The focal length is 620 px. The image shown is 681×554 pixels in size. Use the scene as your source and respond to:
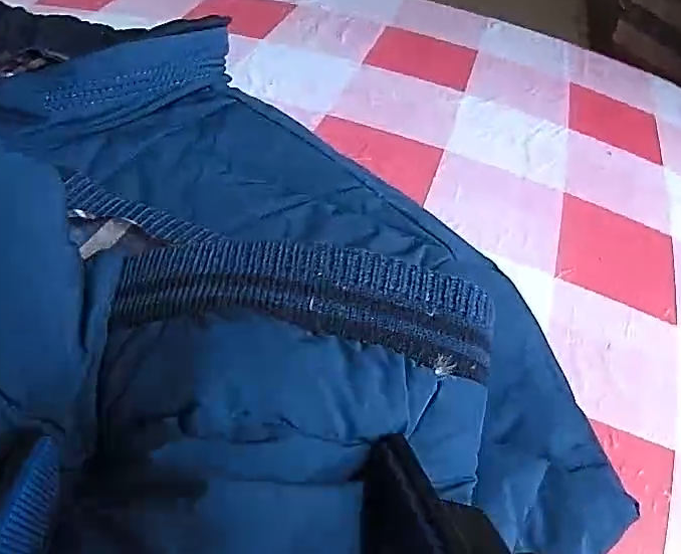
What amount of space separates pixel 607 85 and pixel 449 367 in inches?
10.58

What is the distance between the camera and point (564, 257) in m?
0.23

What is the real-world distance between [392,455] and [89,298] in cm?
8.0

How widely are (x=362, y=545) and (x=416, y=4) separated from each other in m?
0.34

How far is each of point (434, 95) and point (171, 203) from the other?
15.6 cm

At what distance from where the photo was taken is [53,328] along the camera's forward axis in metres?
0.13

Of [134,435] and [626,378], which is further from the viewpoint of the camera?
[626,378]

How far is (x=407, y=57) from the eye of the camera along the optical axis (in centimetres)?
31.5

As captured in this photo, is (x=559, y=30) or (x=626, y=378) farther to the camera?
(x=559, y=30)

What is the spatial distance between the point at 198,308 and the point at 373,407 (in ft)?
0.14

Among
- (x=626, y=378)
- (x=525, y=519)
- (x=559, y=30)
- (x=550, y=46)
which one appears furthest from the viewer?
(x=559, y=30)

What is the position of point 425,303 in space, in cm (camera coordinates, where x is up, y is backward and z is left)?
(-0.6, -14.2, -2.0)

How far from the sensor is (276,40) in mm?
314

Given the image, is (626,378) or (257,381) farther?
(626,378)

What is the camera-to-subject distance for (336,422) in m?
0.12

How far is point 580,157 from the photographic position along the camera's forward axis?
271 mm

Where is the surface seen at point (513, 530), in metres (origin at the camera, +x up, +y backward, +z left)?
(-0.062, -0.142, -0.045)

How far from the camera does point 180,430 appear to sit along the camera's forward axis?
11.4 centimetres

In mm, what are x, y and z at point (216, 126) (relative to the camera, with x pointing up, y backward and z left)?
(55, -220, 44)

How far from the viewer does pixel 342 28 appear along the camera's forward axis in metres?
0.33

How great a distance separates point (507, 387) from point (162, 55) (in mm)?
174

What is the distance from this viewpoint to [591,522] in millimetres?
141

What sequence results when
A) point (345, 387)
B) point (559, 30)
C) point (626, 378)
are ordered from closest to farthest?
point (345, 387)
point (626, 378)
point (559, 30)
